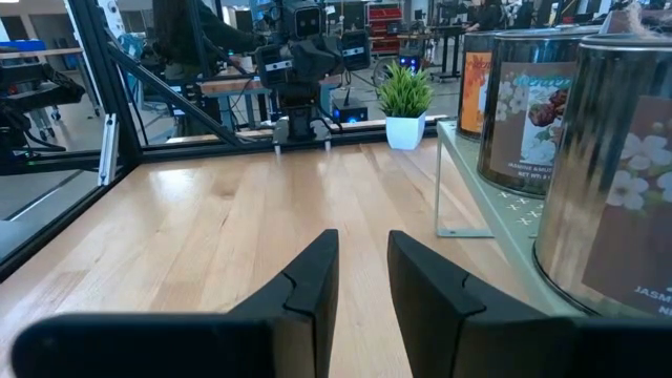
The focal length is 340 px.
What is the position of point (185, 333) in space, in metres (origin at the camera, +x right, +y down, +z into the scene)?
(-0.015, 0.014, 0.033)

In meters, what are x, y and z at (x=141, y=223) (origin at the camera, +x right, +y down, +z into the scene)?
(-0.274, 0.051, 0.482)

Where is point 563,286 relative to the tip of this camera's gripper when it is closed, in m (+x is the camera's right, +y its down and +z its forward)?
(0.076, 0.019, 0.018)

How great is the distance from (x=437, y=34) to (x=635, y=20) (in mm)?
4908

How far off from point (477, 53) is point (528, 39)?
4.25 inches

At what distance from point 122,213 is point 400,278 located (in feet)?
1.777

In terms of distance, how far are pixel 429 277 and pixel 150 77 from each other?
726 millimetres

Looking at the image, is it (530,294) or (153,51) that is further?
(153,51)

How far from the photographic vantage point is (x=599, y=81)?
0.104 m

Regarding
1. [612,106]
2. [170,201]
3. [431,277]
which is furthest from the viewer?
[170,201]

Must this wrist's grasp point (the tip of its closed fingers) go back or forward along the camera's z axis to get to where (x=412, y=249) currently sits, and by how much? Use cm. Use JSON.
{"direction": "back", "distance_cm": 1.9}

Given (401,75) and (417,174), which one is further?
(401,75)

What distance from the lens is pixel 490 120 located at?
0.699 ft

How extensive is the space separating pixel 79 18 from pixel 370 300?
0.683 metres

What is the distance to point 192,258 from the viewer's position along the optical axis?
397mm

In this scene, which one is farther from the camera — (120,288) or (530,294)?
(120,288)

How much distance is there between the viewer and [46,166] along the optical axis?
0.704 metres

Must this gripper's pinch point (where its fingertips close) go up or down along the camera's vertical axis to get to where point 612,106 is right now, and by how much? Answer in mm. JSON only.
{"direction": "up", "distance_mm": 43}

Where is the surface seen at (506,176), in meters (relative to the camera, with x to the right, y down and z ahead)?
(0.106, -0.007, 0.209)

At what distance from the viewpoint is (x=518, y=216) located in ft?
0.598

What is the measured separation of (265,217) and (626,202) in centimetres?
41.9

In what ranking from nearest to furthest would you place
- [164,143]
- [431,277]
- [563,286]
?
[431,277] < [563,286] < [164,143]

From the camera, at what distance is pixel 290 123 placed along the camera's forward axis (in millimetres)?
725

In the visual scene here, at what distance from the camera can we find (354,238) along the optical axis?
415mm

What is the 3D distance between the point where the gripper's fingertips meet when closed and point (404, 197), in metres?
0.407

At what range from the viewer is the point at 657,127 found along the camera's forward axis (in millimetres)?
91

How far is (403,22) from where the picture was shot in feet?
14.484
